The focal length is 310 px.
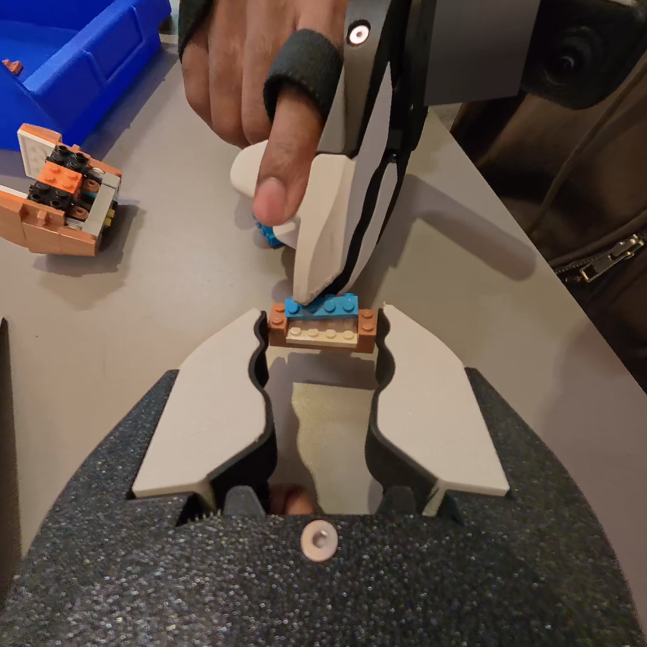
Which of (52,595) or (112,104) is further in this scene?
(112,104)

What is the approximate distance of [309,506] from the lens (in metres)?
0.14

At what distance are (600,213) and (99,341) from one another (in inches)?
12.07

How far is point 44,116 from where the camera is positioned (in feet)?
0.67

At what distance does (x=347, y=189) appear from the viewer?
0.11 metres

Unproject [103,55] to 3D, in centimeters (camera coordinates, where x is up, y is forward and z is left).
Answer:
(20.2, 23.8, 16.7)

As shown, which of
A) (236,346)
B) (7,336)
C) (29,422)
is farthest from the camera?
(7,336)

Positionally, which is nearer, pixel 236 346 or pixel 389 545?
pixel 389 545

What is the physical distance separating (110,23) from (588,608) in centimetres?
39.1

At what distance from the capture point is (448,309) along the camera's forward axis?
19.6 centimetres

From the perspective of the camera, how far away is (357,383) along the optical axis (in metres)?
0.17

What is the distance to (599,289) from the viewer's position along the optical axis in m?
0.19

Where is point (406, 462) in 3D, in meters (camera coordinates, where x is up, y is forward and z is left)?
(-0.031, 0.065, -0.018)

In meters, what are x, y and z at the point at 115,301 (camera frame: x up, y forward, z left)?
(0.013, 0.188, 0.128)

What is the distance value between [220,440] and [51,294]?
7.54 inches

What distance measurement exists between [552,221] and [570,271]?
1.46 inches

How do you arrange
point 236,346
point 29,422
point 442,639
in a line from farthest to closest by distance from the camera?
point 29,422 > point 236,346 > point 442,639

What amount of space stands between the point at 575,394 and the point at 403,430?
0.530 feet

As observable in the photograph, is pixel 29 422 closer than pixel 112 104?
Yes

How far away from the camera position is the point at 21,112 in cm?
20.5

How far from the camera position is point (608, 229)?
18.6 cm

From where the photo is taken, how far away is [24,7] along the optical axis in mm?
320

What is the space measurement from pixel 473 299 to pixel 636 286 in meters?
0.09
